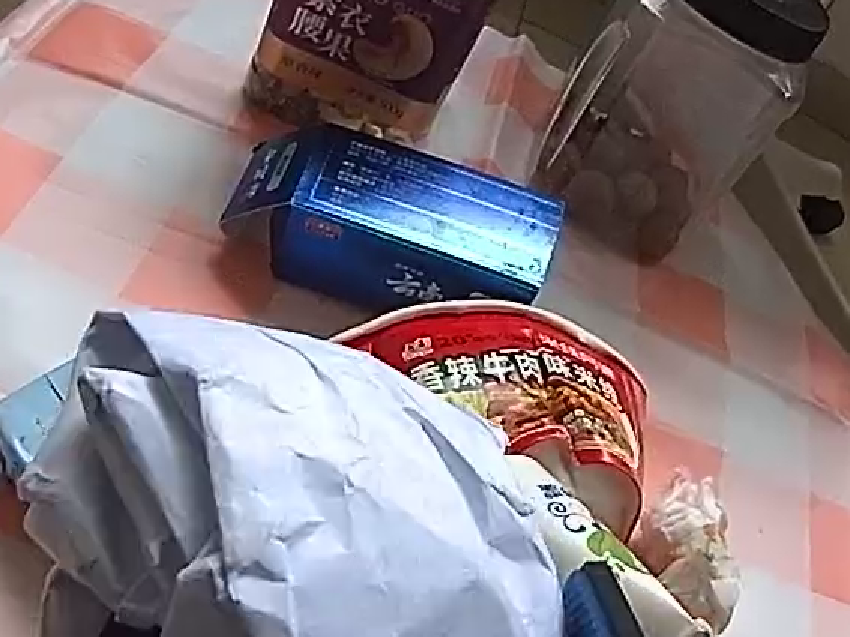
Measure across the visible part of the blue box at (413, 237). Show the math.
Actual span ≈ 13.3 cm
Endpoints: (242, 178), (543, 282)
Span in the image = √((543 − 242)² + (282 − 178)²) = 318 px
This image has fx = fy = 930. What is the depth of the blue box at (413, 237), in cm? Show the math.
Distance from the camera = focal length × actual span ÷ span in the image = 930 × 13.3 ÷ 318 = 38.9 cm
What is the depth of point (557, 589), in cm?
11.4
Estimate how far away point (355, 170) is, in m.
0.379
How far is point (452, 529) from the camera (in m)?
0.110
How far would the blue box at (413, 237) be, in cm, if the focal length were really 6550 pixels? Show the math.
Distance from the camera = focal length × actual span ÷ span in the image = 6550 × 13.3 ÷ 318 = 273.9 cm
